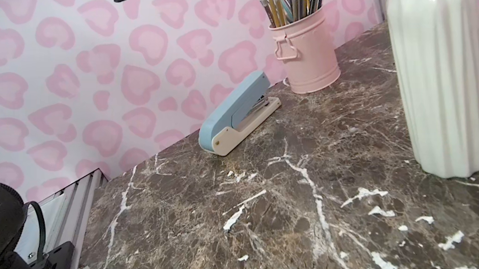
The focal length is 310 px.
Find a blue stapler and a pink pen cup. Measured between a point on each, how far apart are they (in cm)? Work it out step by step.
Blue stapler: pixel (245, 109), depth ≈ 48.3 cm
Pink pen cup: pixel (303, 41), depth ≈ 48.8 cm
Offset in the image plane ≈ 13.5 cm
Depth offset = 48.8 - 48.3 = 0.5 cm
Total distance = √(offset in the image plane² + depth offset²) = √(13.5² + 0.5²) = 13.5 cm
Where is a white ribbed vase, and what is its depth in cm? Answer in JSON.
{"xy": [433, 5], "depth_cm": 20.8}
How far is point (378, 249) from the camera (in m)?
0.241
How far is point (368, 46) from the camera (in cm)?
59.1
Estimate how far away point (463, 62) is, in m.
0.222
